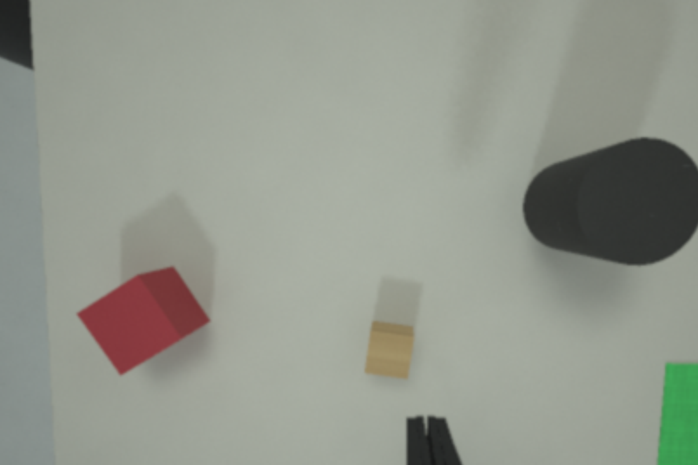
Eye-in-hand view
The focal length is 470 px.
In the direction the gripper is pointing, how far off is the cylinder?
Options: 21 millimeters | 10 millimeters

21 millimeters

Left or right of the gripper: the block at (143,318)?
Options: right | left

left

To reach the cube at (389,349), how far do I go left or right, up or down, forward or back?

Left: 11 millimeters, then up: 6 millimeters, then forward: 66 millimeters

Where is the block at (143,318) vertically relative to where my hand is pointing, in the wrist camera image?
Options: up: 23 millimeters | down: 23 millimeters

up: 23 millimeters

